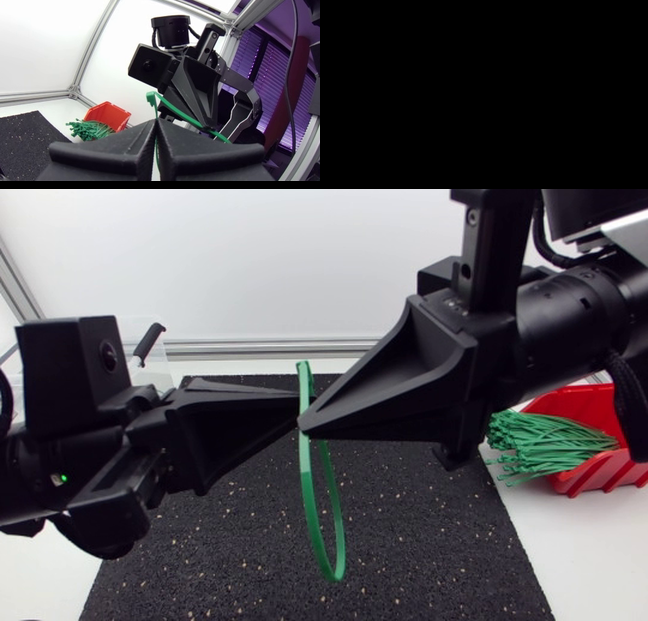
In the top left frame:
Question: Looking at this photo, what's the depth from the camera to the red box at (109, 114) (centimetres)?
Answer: Roughly 72.8 cm.

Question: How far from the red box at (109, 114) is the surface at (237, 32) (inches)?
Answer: That's roughly 30.9 in.

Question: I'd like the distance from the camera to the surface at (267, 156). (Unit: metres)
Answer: The camera is 1.364 m from the surface at (267, 156).

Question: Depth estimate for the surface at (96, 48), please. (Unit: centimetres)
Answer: I'd say 84.5 cm.

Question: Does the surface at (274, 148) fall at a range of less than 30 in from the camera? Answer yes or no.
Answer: No.

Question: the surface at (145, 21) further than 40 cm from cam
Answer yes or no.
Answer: Yes.

